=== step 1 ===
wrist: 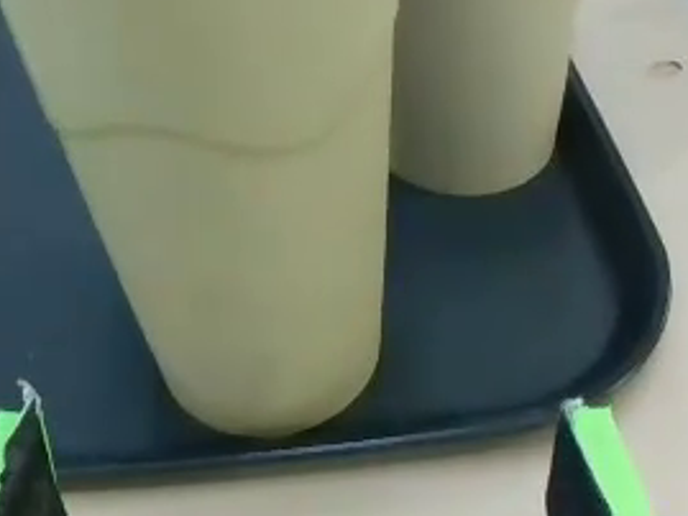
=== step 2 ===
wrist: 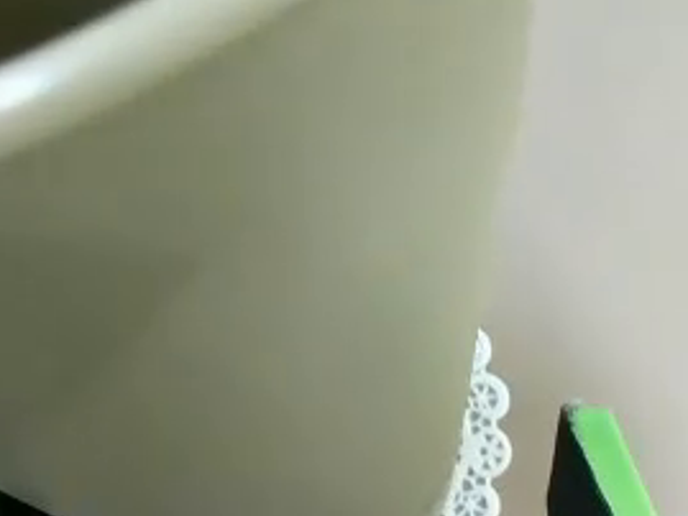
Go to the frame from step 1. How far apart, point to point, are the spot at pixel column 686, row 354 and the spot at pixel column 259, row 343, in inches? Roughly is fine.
I get 5 in.
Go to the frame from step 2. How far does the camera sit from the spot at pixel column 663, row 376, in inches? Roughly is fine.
Close to 7 in.
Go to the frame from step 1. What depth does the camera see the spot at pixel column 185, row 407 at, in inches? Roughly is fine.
10 in, roughly.
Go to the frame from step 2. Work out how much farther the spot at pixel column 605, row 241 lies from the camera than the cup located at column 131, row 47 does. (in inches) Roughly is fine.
I'd say 6 in.
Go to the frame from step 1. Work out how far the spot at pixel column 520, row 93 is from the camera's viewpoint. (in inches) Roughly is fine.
11 in or so.
